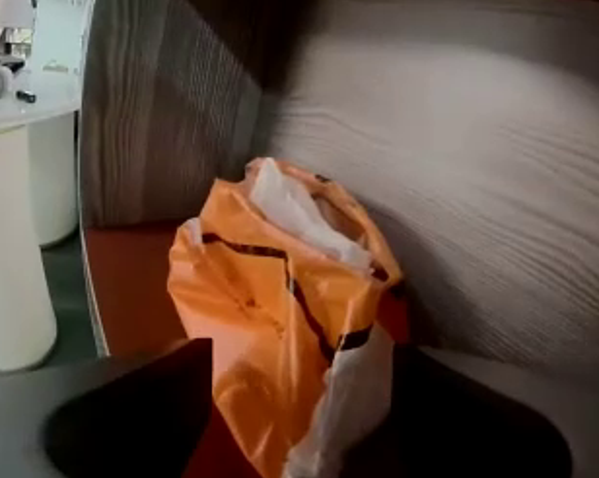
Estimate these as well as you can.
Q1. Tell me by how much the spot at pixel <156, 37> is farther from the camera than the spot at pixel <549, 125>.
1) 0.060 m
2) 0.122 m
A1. 1)

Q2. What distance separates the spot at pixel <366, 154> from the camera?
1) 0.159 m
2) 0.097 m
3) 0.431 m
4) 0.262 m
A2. 1)

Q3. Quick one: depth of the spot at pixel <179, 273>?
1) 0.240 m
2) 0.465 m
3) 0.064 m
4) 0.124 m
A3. 4)

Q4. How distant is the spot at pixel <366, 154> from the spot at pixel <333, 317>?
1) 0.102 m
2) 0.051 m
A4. 1)

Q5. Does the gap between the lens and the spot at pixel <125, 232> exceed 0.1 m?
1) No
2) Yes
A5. 2)

